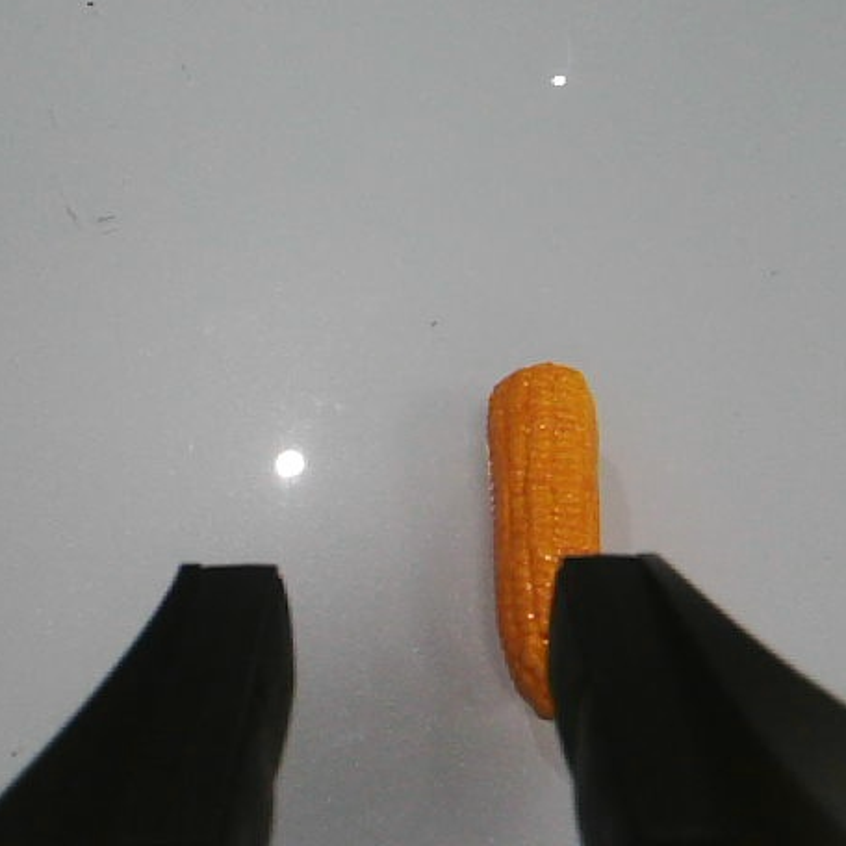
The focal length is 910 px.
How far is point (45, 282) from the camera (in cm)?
48.2
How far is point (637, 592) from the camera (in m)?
0.11
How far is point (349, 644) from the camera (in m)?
0.35
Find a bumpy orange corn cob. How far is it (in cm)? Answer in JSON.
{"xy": [542, 427], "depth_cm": 34.7}
